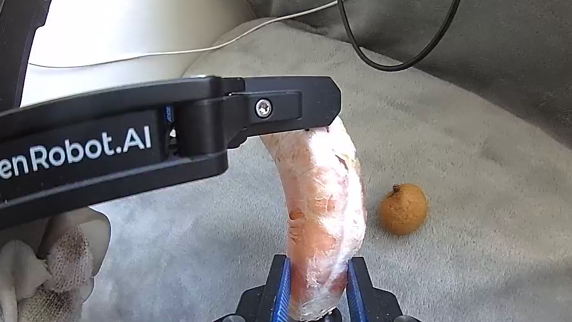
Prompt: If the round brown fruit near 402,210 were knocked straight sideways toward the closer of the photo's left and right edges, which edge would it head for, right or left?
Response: right

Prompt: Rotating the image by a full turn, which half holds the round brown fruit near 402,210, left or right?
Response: right

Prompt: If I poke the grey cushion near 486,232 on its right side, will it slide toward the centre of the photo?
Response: yes

